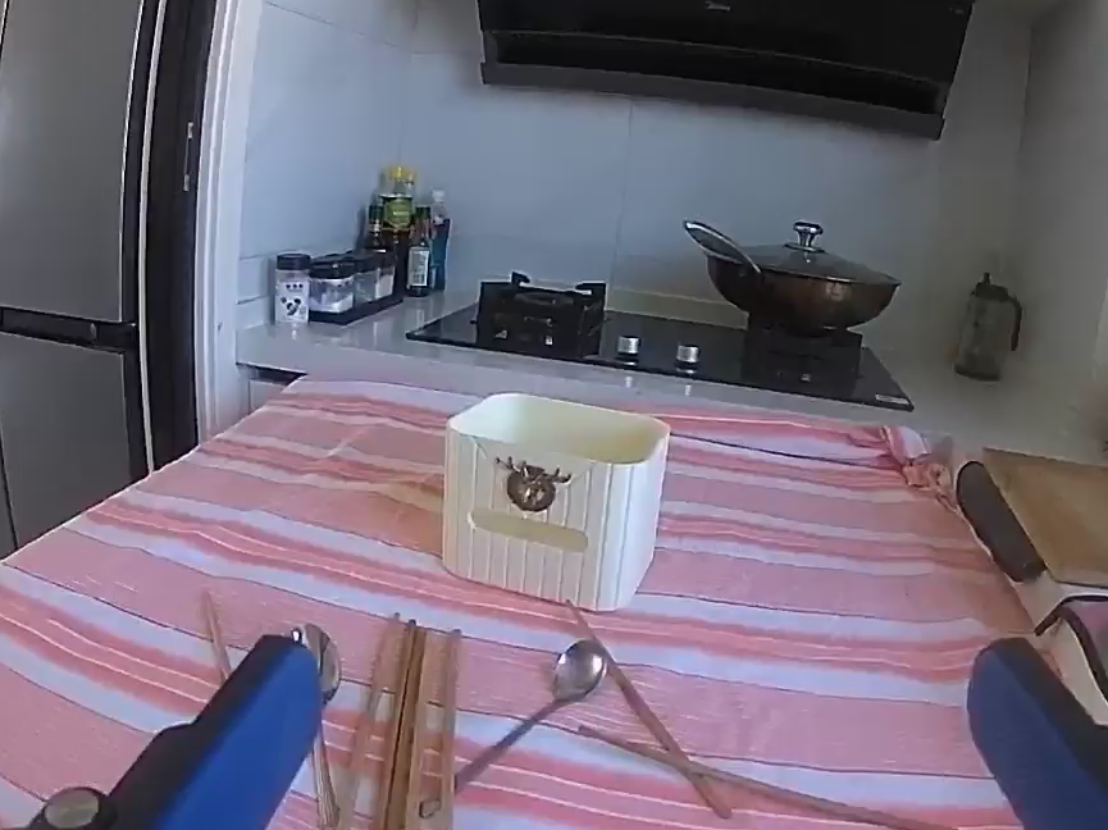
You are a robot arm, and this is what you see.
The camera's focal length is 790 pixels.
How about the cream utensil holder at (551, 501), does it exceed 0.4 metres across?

No.

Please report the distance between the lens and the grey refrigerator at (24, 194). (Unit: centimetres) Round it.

It's 100 centimetres away.

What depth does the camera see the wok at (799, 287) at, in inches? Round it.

44 inches from the camera.

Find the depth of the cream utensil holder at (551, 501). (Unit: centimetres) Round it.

Depth: 57 centimetres.

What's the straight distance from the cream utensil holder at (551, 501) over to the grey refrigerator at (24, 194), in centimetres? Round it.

Straight line: 116 centimetres.

